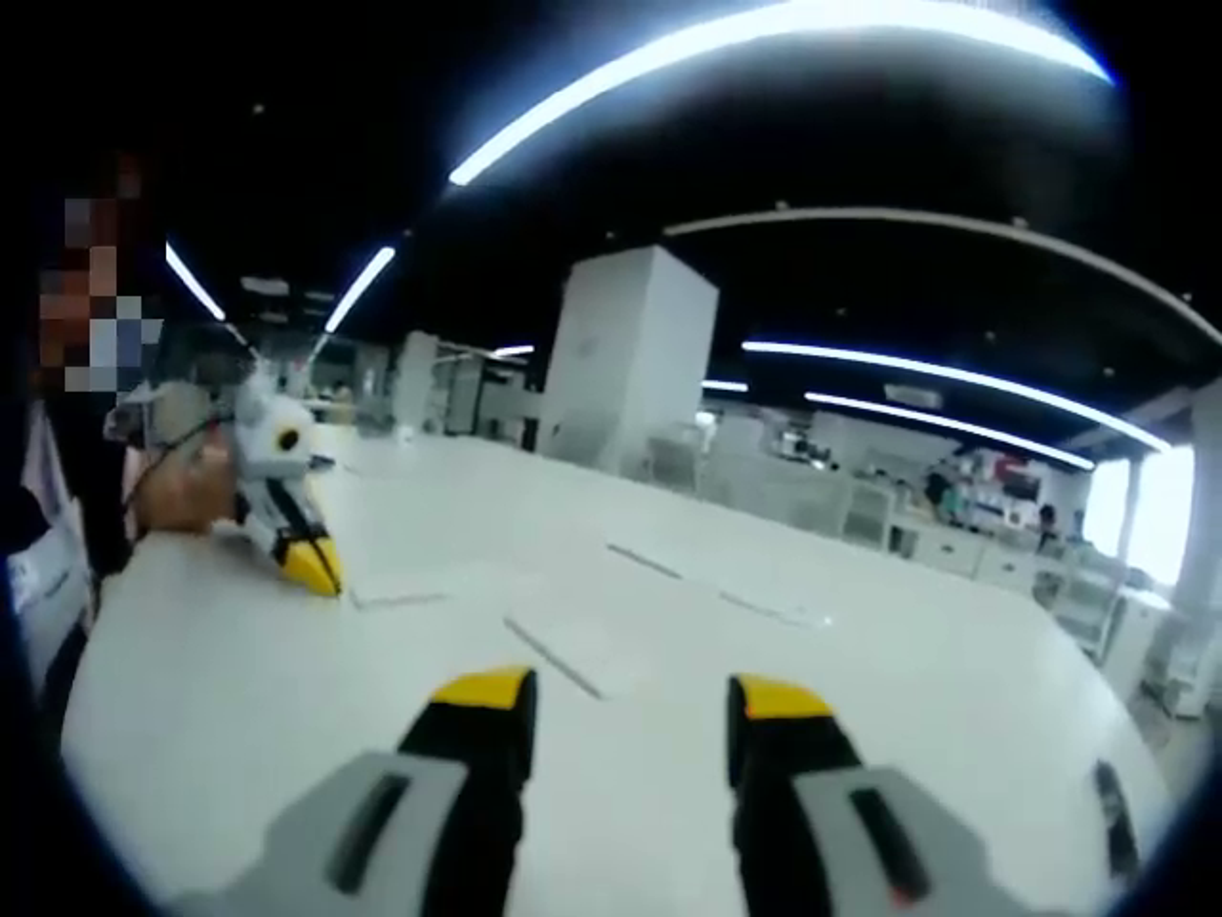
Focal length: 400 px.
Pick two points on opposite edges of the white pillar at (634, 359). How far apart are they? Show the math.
Real span ≈ 141.2 cm
Opposite edges: (553, 343), (703, 373)
Span in the image = √((703 - 553)² + (373 - 343)²) = 153 px
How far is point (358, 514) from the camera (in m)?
0.398
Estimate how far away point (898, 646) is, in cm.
30.6
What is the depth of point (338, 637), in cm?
18.7
